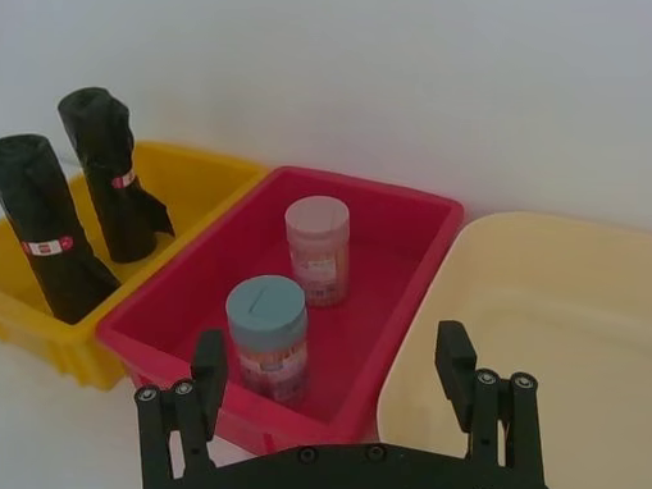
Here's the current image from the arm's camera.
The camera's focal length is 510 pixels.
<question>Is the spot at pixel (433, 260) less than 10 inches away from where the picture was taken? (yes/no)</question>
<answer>No</answer>
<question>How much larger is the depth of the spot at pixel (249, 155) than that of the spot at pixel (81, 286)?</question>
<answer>About 4.8 inches</answer>
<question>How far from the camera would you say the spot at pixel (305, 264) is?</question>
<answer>About 15.3 inches</answer>
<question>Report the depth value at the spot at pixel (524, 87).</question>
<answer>About 13.9 inches</answer>
